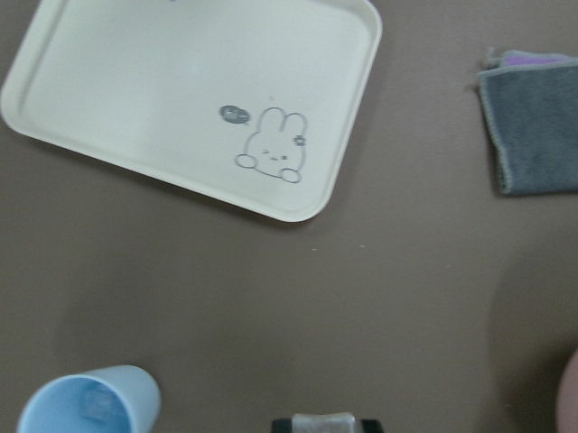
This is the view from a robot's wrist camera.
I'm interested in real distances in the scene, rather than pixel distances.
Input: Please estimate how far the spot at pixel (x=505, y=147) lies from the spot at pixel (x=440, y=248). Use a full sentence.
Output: The direct distance between the spot at pixel (x=505, y=147) and the spot at pixel (x=440, y=248) works out to 10.5 cm.
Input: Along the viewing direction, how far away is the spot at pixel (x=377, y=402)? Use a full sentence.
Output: Looking through the camera, the spot at pixel (x=377, y=402) is about 34.4 cm away.
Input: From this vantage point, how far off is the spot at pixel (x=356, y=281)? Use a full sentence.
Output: The spot at pixel (x=356, y=281) is at a depth of 35.8 cm.
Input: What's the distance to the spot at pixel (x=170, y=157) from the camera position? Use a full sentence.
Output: Seen from the camera, the spot at pixel (x=170, y=157) lies at a depth of 37.4 cm.
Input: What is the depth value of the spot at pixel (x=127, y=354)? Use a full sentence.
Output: The camera sees the spot at pixel (x=127, y=354) at a depth of 35.1 cm.
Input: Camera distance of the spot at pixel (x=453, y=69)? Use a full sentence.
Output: The spot at pixel (x=453, y=69) is at a depth of 38.5 cm.
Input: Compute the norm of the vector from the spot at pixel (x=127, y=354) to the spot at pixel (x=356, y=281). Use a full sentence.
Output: The estimated distance from the spot at pixel (x=356, y=281) to the spot at pixel (x=127, y=354) is 20.3 cm.
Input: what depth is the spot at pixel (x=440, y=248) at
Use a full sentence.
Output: In this image, the depth of the spot at pixel (x=440, y=248) is roughly 36.2 cm.
